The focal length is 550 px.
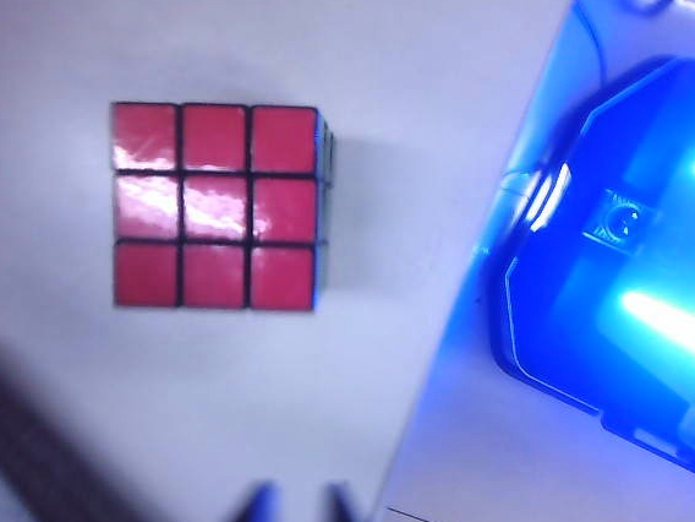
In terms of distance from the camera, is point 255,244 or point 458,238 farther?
point 458,238

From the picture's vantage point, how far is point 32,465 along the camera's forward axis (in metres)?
0.203

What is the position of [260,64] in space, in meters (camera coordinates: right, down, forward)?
(-0.032, -0.073, 0.208)

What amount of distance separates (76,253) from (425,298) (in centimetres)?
13.6

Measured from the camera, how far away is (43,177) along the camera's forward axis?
0.215 meters

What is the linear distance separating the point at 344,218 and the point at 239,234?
6.5cm

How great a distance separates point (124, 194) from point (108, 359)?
0.093 meters

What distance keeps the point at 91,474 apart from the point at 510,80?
8.61 inches

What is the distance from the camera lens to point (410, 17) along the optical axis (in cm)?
20.4

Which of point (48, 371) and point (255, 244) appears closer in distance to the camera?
point (255, 244)

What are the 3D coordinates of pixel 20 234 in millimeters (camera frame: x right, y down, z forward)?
(-126, -10, 217)

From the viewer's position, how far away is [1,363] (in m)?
0.221

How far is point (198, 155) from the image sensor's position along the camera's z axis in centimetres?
15.2

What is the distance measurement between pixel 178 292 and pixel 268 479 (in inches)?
4.04

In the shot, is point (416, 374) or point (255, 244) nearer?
point (255, 244)

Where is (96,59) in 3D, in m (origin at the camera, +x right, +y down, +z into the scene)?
(-0.094, -0.075, 0.210)

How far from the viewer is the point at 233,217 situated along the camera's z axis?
154 mm

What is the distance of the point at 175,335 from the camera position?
0.218m

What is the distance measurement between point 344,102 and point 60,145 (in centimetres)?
10.9

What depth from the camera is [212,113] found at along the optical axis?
150 millimetres

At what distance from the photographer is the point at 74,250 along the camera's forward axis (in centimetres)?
21.7
